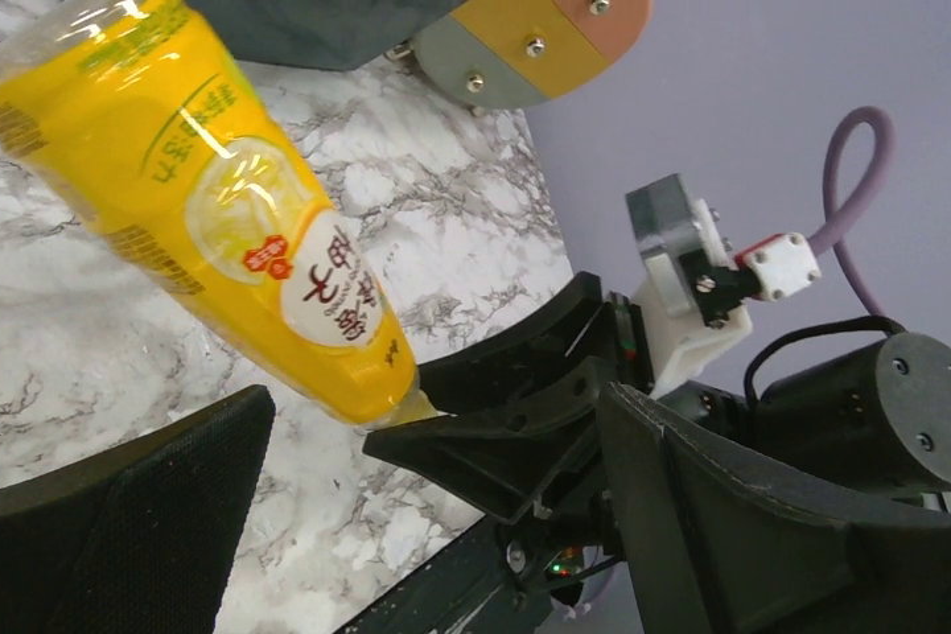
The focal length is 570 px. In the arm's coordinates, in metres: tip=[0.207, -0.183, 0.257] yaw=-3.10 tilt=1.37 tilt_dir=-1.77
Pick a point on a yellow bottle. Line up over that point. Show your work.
Yellow bottle: at (111, 98)
Where the gripper would land: (75, 478)
Gap right in the image ≈ -0.078 m (as if seen from straight overhead; perspective puts the point's pixel right of the landing spot)
Gap up in the image ≈ 0.066 m
Image right, in the arm's axes = (cos(yaw), sin(yaw)) = (cos(-3.10), sin(-3.10)) = (-0.999, -0.042)
Image up, in the arm's axes = (-sin(yaw), cos(yaw)) = (0.042, -0.999)
Move = gap right * image right + gap up * image up = -0.078 * (-0.999, -0.042) + 0.066 * (0.042, -0.999) = (0.081, -0.063) m
Goal = tip + move = (0.207, -0.183) + (0.081, -0.063) = (0.288, -0.246) m
Distance to move = sqrt(0.081^2 + (-0.063)^2) = 0.103 m
Lined up already (within 0.02 m)? 0.103 >= 0.02, so no
